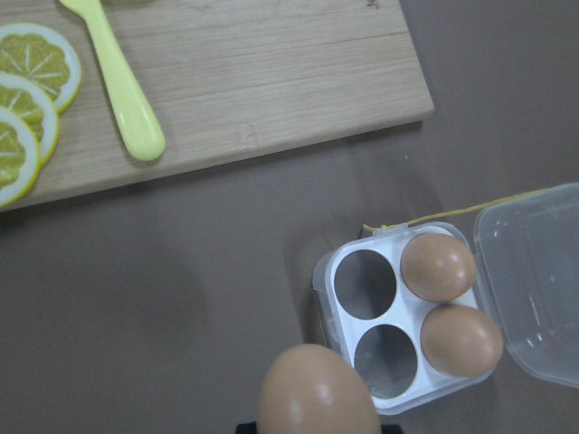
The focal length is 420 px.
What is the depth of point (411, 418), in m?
0.280
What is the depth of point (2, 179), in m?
0.222
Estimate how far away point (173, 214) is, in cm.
26.5
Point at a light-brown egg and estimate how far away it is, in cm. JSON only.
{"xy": [314, 393], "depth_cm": 13.8}
